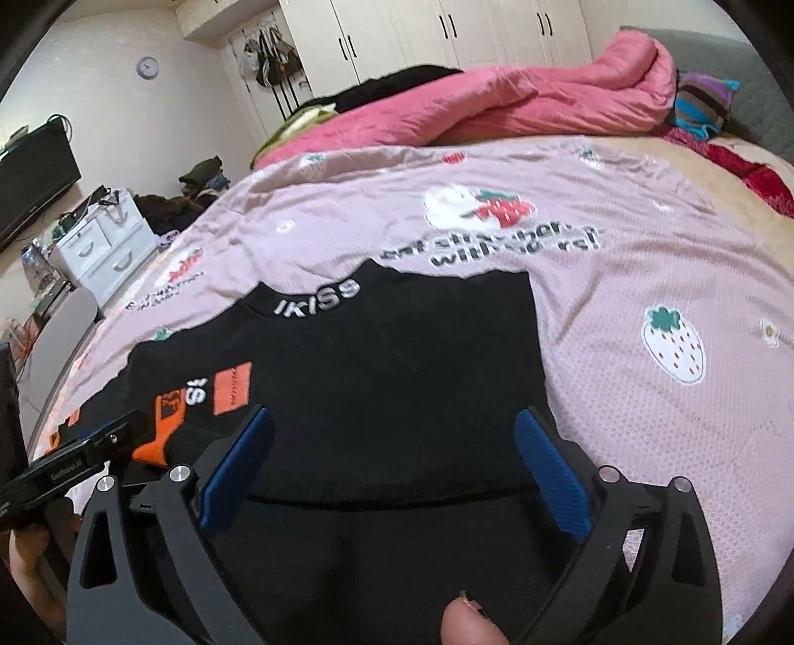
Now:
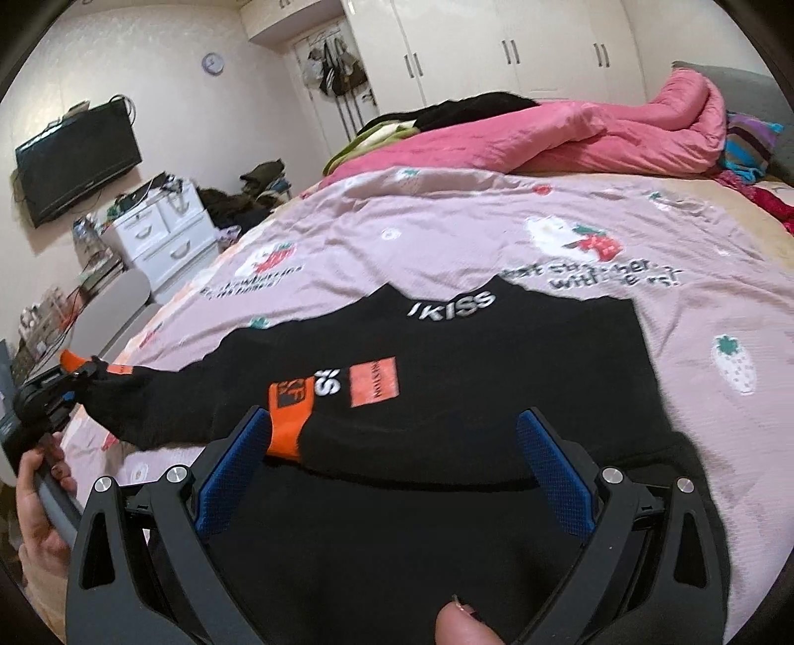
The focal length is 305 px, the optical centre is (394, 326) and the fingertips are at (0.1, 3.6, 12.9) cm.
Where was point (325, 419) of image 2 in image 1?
[189, 429]
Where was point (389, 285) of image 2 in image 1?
[263, 283]
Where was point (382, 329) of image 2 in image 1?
[250, 331]
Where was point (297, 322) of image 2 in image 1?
[186, 331]
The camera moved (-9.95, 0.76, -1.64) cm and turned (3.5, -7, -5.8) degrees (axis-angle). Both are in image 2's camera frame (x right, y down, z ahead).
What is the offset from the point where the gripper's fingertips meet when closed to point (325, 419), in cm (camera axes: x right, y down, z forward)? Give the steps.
In image 1: (189, 429)
Lens distortion: too large to triangulate
Estimated depth: about 22.8 cm
Right of the camera: about -5.5 cm
Down from the camera: about 7.4 cm
Offset = (right, down, depth) - fingertips = (-5.5, 7.4, 22.8) - (0.1, 3.6, 12.9) = (-5.6, 3.8, 9.9) cm
Between the fingers? no
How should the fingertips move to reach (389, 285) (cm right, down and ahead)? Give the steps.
In image 1: (263, 283)
Lens distortion: too large to triangulate
Estimated depth: about 35.3 cm
Right of the camera = (x - centre x) * depth / focal length = (389 - 394) * 35.3 / 305 = -0.6 cm
Down from the camera = (y - centre y) * depth / focal length = (285 - 326) * 35.3 / 305 = -4.7 cm
Offset = (right, down, depth) - fingertips = (-0.6, -4.7, 35.3) - (0.1, 3.6, 12.9) = (-0.7, -8.3, 22.4) cm
Between the fingers? no
